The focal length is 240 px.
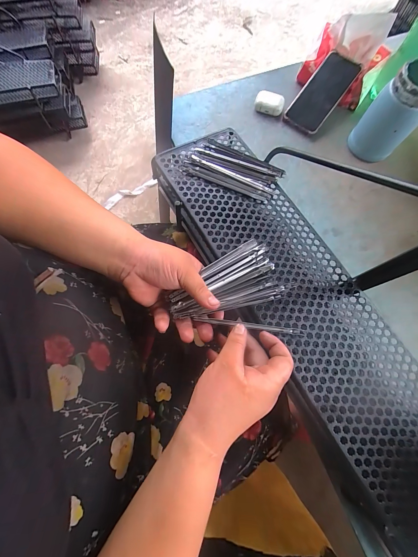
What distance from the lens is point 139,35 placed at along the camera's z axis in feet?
3.65

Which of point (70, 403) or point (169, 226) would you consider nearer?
point (70, 403)

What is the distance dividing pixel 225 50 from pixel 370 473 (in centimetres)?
164.6

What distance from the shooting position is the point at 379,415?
264mm

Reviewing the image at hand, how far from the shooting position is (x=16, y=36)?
33.77 inches

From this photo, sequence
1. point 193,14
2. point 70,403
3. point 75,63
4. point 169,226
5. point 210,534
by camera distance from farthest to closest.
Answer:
point 193,14, point 75,63, point 210,534, point 169,226, point 70,403

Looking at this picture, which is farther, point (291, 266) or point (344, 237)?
point (344, 237)

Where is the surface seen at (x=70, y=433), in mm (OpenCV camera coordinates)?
(-125, 140, 213)

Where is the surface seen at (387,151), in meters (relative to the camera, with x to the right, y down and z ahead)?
(0.349, -0.249, 0.462)

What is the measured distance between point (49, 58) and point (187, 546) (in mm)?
1253

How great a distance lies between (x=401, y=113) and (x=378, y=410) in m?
0.45

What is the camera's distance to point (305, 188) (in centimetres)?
45.3

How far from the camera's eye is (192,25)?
3.771 feet

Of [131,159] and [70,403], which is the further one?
[131,159]

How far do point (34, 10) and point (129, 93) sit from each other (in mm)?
361

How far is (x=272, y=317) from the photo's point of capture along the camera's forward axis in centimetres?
29.3

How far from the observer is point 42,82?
78.3cm

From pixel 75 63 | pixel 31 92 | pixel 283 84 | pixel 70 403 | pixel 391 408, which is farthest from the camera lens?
pixel 75 63

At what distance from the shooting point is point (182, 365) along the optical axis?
1.106 ft

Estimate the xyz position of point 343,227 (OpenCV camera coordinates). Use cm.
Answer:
(24.8, -9.4, 43.6)

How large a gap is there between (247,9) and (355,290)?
6.075ft

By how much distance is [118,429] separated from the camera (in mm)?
248

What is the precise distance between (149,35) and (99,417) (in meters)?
1.56
